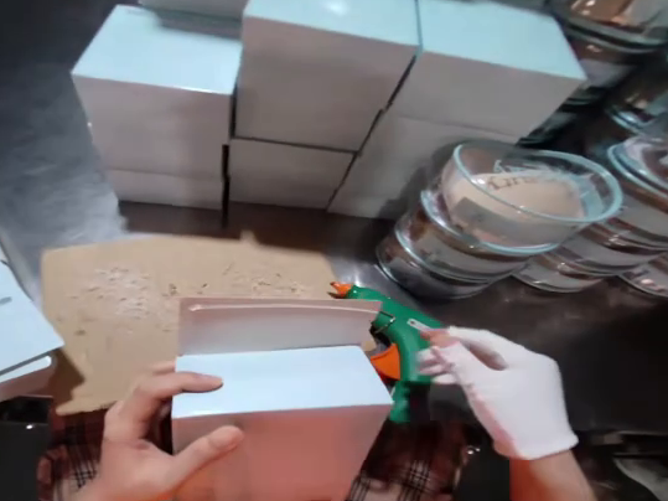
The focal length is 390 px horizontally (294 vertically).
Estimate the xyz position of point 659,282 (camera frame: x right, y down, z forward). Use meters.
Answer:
(0.443, 0.066, 0.620)

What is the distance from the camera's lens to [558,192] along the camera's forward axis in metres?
0.420

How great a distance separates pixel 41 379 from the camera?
0.318 metres

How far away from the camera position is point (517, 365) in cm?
28.7

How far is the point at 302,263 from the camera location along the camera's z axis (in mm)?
498

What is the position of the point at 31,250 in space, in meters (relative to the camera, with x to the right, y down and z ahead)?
(-0.390, -0.005, 0.469)

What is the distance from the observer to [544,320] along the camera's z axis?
0.714 m

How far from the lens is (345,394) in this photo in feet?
0.776

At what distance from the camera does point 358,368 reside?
261mm

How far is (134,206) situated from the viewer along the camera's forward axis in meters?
0.524

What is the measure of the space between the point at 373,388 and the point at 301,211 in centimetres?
41.3

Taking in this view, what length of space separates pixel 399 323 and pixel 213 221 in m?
0.304

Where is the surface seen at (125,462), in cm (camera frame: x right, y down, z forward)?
(-12.6, 17.0, 19.6)

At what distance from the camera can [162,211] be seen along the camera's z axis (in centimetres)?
52.4
